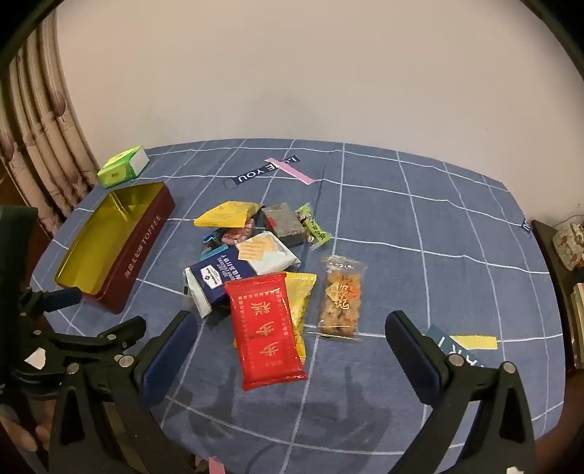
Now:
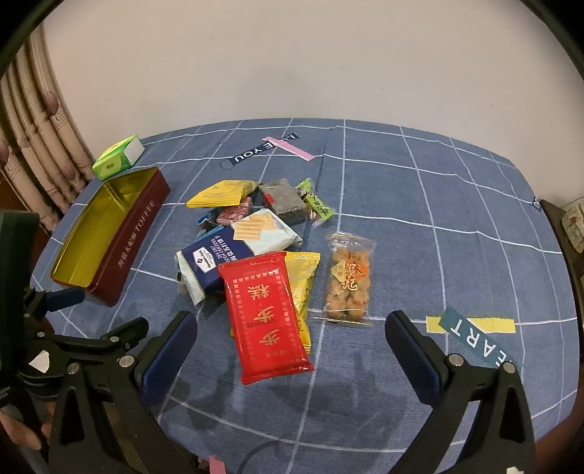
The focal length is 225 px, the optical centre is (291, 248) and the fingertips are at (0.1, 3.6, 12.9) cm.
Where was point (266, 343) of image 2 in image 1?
[266, 353]
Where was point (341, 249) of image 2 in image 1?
[335, 272]
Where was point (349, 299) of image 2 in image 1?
[341, 316]
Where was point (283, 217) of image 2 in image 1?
[283, 239]
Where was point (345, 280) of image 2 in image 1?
[338, 299]
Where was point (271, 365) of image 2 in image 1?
[270, 374]
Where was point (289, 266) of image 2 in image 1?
[288, 285]
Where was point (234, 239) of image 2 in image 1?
[239, 258]
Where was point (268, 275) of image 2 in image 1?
[269, 293]
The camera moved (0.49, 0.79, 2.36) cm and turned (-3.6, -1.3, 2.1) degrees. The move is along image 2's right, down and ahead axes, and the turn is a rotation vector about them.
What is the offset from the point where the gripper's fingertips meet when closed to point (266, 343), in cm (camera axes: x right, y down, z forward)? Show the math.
Same point in image 1: (266, 353)
Lens distortion: small
Corrected for the turn = (266, 353) rotated by (3.6, 1.3, -2.1) degrees = (275, 337)
Shift in x = 275 - 266 = 9 px, too small to triangulate
Depth ≈ 17.1 cm
Right of the camera ≈ -2.0 cm
Down from the camera ≈ 7.8 cm
From the fingertips = (right, down, depth) - fingertips = (-2.0, 7.8, 17.1) - (0.1, 3.6, 12.9) = (-2.1, 4.2, 4.2) cm
Between the fingers? no
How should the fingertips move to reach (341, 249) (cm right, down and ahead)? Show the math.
Same point in image 1: (335, 272)
Lens distortion: small
Corrected for the turn = (335, 272) rotated by (3.6, 1.3, -2.1) degrees = (341, 256)
Shift in y = 256 - 249 = 7 px, too small to triangulate
Depth ≈ 22.5 cm
Right of the camera = (x - centre x) × depth / focal length = (341 - 291) × 22.5 / 225 = 5.0 cm
Down from the camera = (y - centre y) × depth / focal length = (249 - 248) × 22.5 / 225 = 0.1 cm
From the fingertips = (right, down, depth) - fingertips = (5.0, 0.1, 22.5) - (0.1, 3.6, 12.9) = (4.9, -3.5, 9.6) cm
Between the fingers? no
